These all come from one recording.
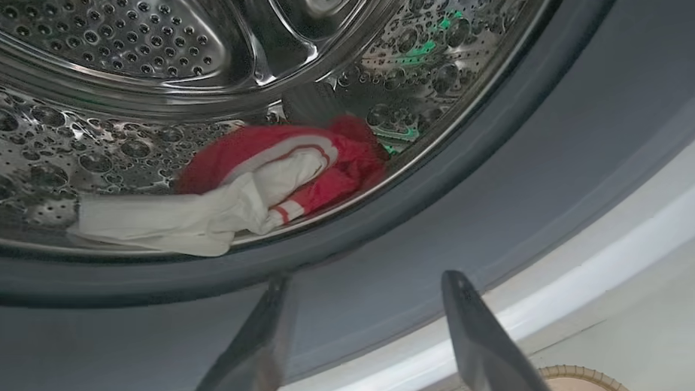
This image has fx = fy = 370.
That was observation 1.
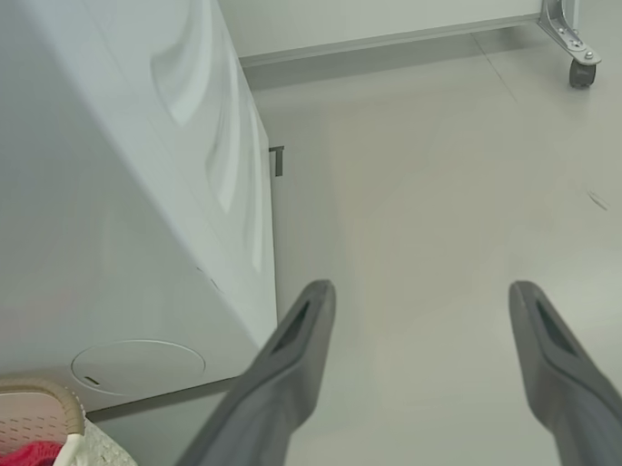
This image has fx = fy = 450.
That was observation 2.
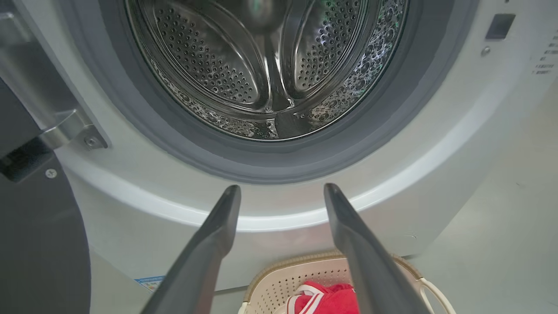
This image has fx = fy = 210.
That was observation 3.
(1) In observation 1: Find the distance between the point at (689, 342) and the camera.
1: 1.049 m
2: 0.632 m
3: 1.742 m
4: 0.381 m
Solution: 4: 0.381 m
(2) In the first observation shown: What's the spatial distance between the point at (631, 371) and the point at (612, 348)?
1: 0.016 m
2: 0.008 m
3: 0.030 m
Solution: 3: 0.030 m
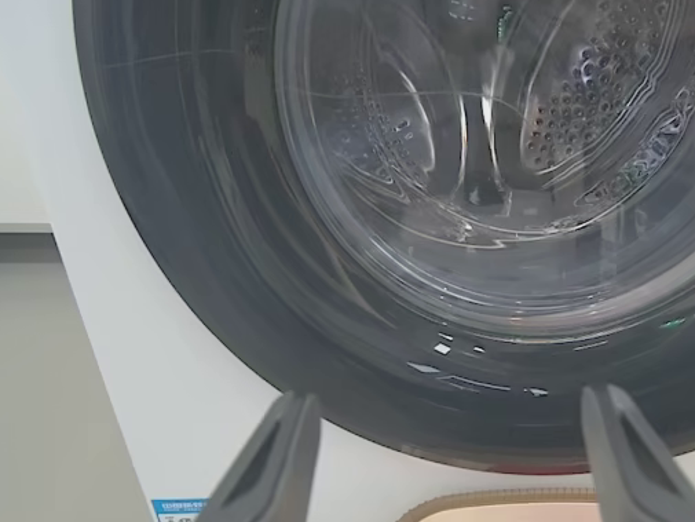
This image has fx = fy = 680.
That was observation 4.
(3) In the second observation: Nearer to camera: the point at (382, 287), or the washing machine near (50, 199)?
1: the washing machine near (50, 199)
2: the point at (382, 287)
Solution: 1: the washing machine near (50, 199)
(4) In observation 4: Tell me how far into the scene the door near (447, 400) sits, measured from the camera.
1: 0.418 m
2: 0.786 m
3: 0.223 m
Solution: 1: 0.418 m
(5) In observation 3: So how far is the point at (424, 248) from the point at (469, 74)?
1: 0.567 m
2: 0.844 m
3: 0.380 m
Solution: 3: 0.380 m
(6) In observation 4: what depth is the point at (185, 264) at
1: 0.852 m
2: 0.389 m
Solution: 2: 0.389 m
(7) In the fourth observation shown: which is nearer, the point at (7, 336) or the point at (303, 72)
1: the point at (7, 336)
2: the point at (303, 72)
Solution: 2: the point at (303, 72)
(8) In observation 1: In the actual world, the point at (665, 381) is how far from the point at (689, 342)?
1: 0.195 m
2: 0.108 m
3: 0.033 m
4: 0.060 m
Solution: 4: 0.060 m
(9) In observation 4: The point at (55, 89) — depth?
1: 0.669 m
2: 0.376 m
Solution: 2: 0.376 m
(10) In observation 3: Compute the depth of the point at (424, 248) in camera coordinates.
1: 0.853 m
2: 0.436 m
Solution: 2: 0.436 m
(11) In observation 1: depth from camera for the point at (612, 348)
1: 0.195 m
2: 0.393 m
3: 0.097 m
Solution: 2: 0.393 m
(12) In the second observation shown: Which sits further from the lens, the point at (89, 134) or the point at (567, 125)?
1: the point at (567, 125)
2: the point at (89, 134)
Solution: 1: the point at (567, 125)
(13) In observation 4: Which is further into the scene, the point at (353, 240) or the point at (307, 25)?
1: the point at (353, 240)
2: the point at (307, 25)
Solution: 1: the point at (353, 240)
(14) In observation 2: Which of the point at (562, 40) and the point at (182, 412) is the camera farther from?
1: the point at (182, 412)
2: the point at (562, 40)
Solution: 2: the point at (562, 40)
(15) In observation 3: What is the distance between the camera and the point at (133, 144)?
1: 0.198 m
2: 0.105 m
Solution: 1: 0.198 m
